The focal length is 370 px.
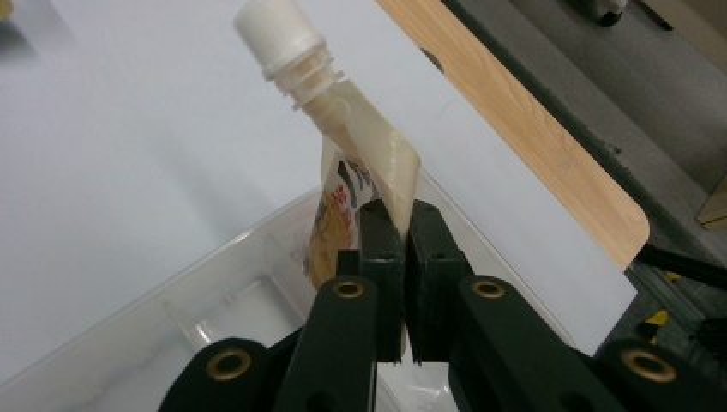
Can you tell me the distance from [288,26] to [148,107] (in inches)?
7.92

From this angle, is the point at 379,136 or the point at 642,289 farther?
the point at 642,289

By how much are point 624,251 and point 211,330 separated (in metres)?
0.328

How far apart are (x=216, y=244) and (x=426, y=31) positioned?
28.0 cm

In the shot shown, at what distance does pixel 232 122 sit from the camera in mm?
253

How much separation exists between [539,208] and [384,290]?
0.248 metres

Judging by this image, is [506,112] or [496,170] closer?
[496,170]

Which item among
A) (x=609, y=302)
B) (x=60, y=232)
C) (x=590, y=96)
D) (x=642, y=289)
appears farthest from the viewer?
(x=590, y=96)

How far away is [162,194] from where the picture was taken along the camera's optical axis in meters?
0.224

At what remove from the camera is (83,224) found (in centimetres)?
20.7

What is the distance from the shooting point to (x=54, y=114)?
22.7 cm

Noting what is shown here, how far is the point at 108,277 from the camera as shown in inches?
7.89

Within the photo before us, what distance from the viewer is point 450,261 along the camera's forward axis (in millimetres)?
76

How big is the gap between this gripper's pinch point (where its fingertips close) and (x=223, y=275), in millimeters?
119

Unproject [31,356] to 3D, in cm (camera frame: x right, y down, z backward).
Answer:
(-16.1, 7.3, -18.0)

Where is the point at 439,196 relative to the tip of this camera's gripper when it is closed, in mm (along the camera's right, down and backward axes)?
(46, -13, -154)

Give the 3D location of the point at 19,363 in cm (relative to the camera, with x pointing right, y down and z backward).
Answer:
(-16.5, 7.6, -17.8)

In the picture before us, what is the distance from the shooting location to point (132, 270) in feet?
0.671

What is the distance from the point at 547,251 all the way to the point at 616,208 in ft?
0.363

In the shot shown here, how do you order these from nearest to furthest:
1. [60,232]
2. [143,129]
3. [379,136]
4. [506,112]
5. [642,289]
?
[379,136] < [60,232] < [143,129] < [506,112] < [642,289]

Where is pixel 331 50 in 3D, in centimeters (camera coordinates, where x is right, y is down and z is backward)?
(-2.5, -12.4, -29.8)

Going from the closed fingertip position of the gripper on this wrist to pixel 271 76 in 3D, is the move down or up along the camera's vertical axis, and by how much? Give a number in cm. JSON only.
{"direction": "up", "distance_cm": 3.8}

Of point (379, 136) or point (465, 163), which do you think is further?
point (465, 163)

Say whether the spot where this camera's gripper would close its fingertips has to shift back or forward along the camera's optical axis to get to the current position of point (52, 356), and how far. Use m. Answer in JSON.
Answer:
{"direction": "forward", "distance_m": 0.026}

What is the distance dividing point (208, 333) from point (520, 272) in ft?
0.676

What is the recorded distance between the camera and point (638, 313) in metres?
1.009

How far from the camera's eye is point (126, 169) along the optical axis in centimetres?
22.4
